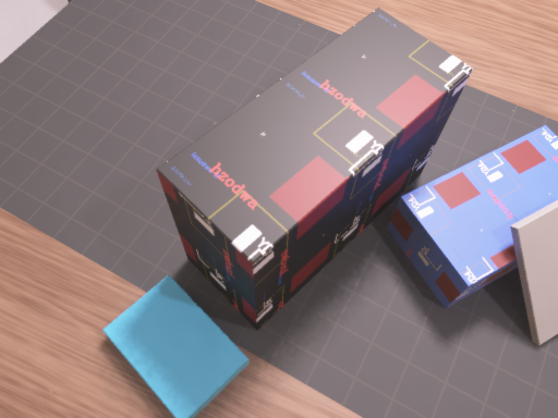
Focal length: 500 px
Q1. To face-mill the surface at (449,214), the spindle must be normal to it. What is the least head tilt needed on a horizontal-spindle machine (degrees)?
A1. 90

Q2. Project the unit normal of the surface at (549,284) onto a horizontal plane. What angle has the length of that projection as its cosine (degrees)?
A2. 45

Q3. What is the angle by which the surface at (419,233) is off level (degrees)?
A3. 90

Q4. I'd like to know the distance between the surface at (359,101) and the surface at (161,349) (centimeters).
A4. 20

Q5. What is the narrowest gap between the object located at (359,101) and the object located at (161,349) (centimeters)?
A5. 2

